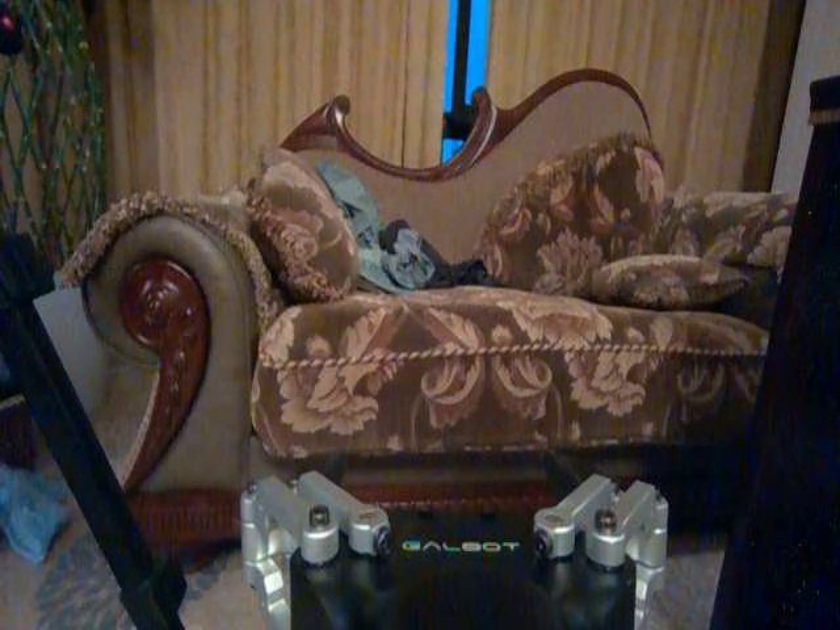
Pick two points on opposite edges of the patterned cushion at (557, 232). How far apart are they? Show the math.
Actual size ≈ 74.7 cm
Edge pixels: (493, 274), (660, 166)
Size in pixels = √((660 − 493)² + (274 − 166)²) = 199 px
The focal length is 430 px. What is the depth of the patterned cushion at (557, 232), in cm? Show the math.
Depth = focal length × actual size / size in pixels = 430 × 74.7 / 199 = 161.4 cm
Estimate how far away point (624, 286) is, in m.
1.240
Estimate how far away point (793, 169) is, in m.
2.493
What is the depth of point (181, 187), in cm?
206.2
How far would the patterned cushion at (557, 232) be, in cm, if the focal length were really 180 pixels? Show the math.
Depth = focal length × actual size / size in pixels = 180 × 74.7 / 199 = 67.6 cm
